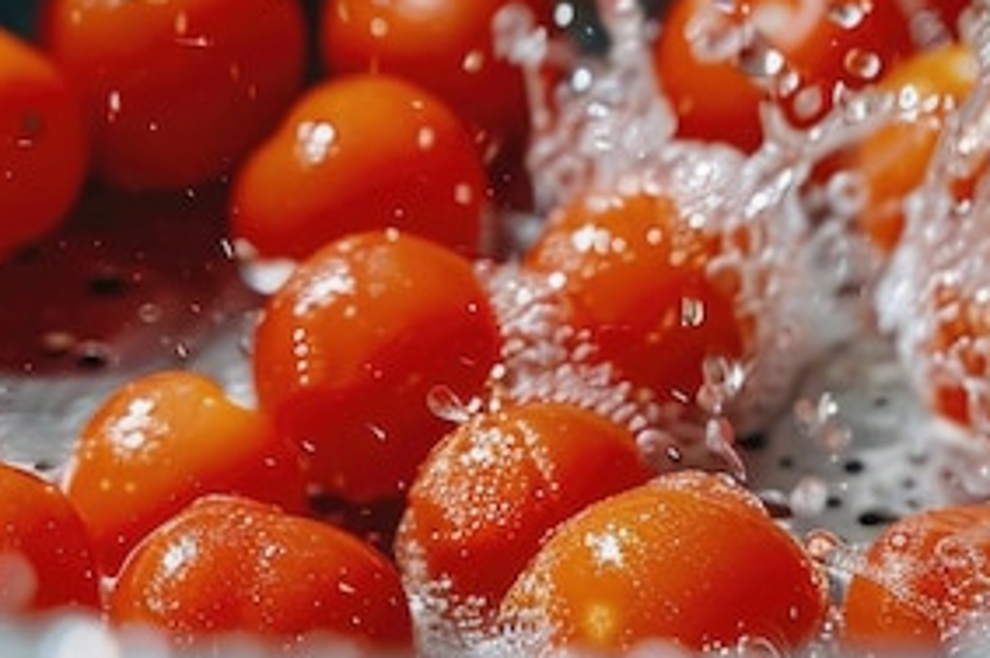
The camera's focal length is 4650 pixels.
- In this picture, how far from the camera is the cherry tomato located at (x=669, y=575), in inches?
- about 16.3 in
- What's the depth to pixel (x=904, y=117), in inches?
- about 19.7 in
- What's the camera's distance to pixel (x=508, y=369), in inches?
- about 18.9 in
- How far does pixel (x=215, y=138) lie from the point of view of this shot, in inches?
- about 20.1 in
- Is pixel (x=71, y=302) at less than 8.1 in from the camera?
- no
